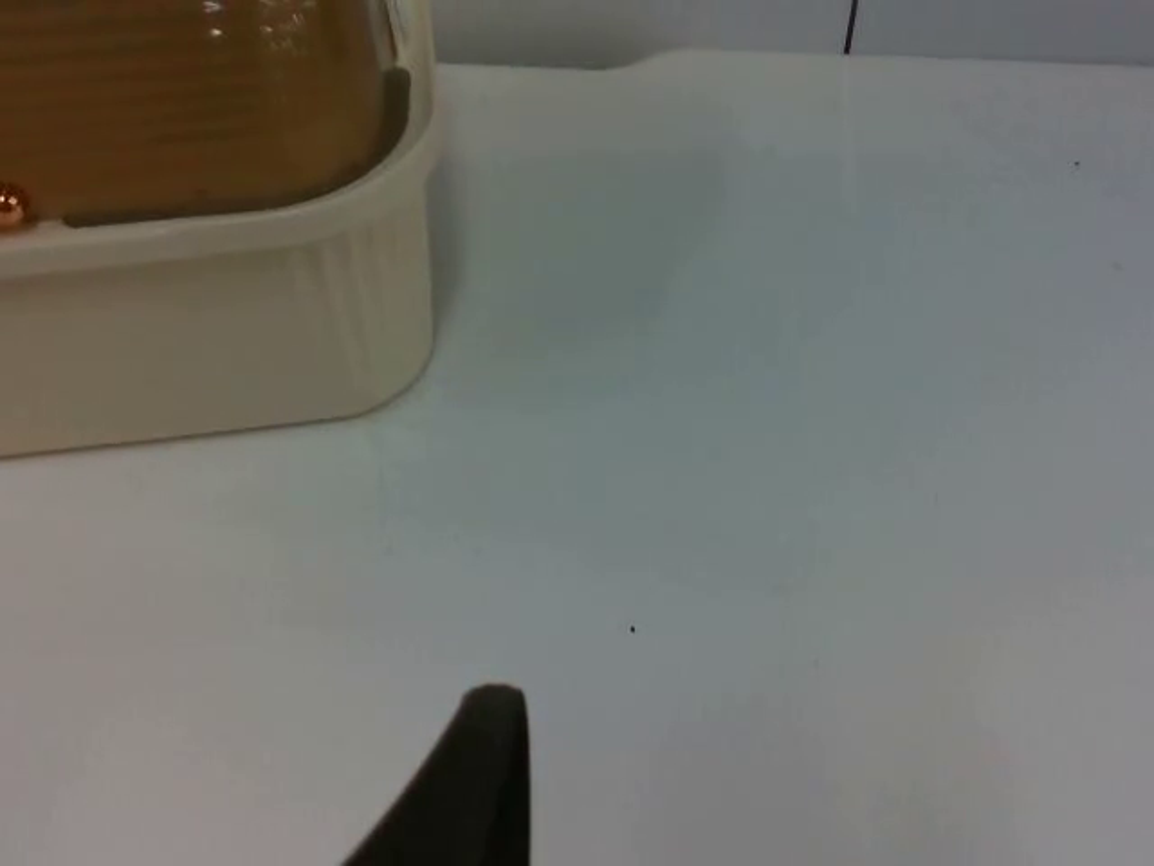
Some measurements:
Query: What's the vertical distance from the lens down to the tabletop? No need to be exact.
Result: 382mm
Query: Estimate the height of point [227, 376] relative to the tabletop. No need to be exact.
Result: 44mm
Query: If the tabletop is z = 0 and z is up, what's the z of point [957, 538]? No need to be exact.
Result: 0mm
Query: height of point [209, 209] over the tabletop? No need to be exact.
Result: 134mm
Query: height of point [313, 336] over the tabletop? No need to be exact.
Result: 61mm
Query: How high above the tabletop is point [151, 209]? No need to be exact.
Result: 137mm
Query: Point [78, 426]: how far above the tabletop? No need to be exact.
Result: 23mm
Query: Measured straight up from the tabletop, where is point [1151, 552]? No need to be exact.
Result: 0mm
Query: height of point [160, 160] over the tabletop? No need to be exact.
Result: 150mm
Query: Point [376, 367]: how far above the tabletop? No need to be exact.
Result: 29mm
